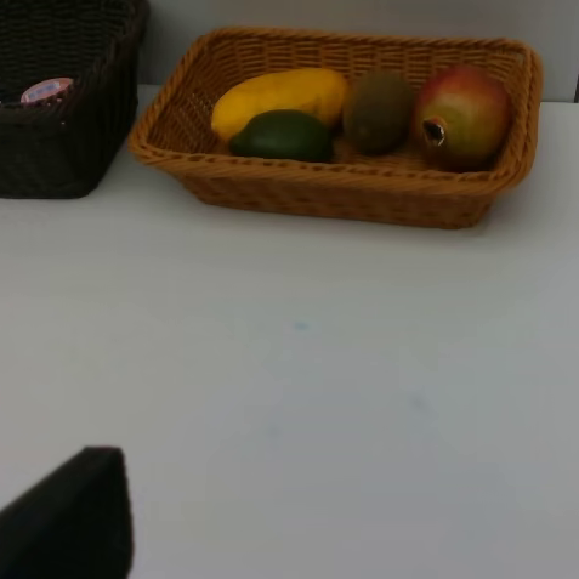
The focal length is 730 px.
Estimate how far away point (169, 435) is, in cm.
45.0
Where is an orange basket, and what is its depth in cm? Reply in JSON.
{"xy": [338, 192], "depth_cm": 53.9}
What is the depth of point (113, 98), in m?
0.602
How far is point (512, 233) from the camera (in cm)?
54.8
